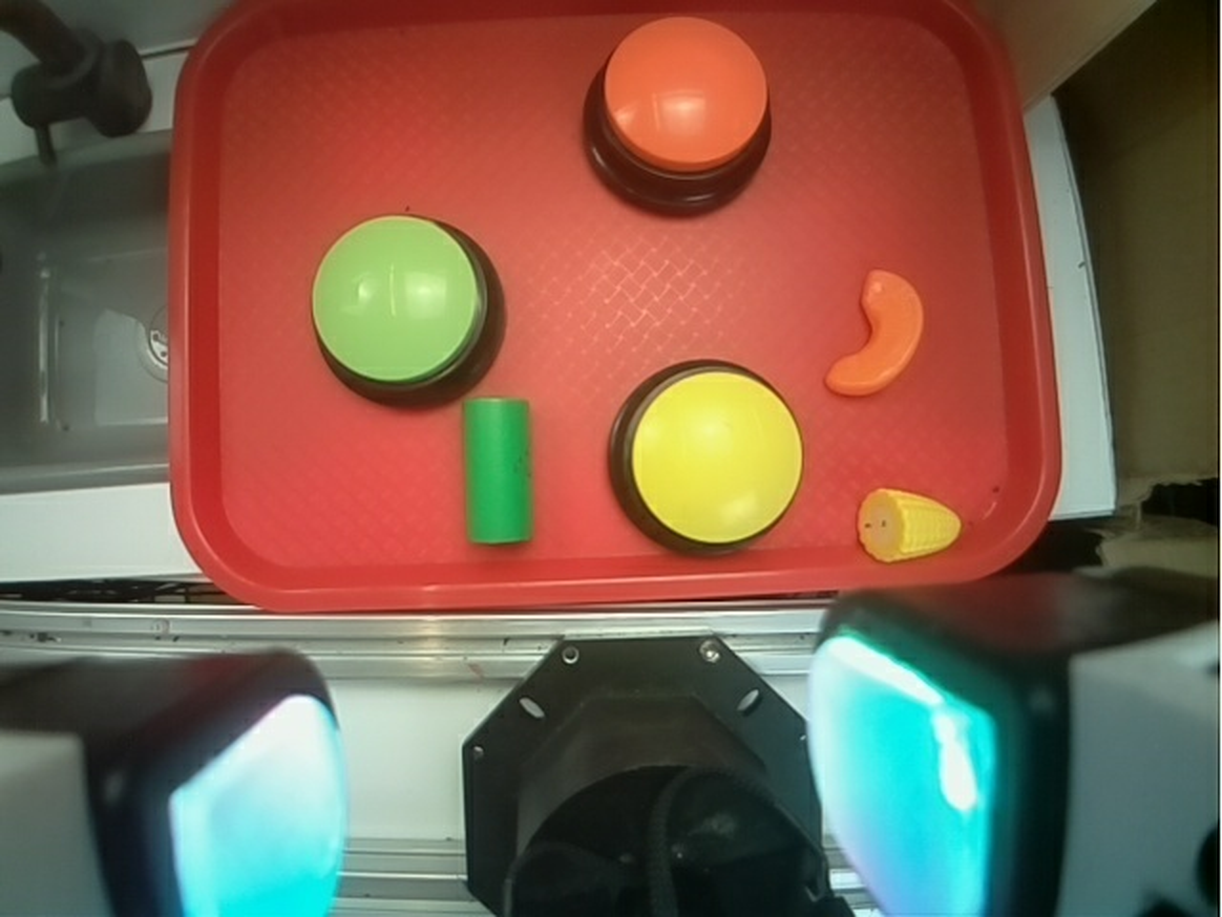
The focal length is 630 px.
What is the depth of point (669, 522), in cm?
26.4
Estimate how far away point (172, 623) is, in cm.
28.9
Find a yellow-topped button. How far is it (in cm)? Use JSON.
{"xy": [713, 455], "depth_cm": 26.0}
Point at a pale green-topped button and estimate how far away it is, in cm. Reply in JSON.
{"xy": [398, 304], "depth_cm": 26.5}
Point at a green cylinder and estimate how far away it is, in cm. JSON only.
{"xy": [501, 469], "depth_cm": 27.3}
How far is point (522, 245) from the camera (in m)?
0.296
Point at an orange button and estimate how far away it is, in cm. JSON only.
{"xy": [684, 104], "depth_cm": 26.3}
